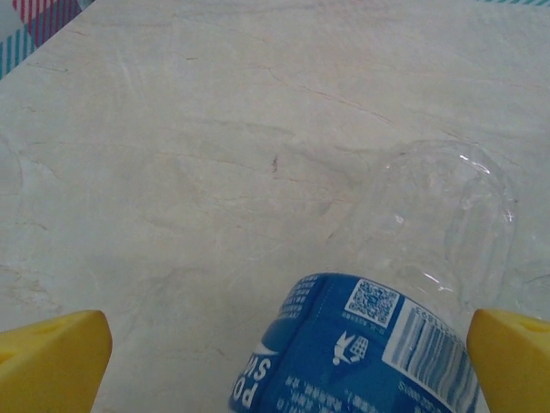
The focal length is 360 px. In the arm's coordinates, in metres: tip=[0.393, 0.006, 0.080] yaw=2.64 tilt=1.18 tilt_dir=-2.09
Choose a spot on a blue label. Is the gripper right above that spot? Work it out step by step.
Blue label: pixel (350, 345)
Where the gripper would land: (288, 331)
Offset right in the picture ≈ 0.015 m
Offset up in the picture ≈ -0.004 m
Picture right, in the arm's axes = (cos(yaw), sin(yaw)) = (cos(2.64), sin(2.64)) = (-0.877, 0.481)
Picture up, in the arm's axes = (-sin(yaw), cos(yaw)) = (-0.481, -0.877)
Move = offset right × picture right + offset up × picture up = 0.015 × (-0.877, 0.481) + (-0.004) × (-0.481, -0.877) = (-0.011, 0.011) m
New position = tip + move = (0.393, 0.006) + (-0.011, 0.011) = (0.382, 0.017) m
Length of the move = √((-0.011)² + 0.011²) = 0.016 m
Lined up (within 0.02 m)? 0.016 < 0.02, so yes
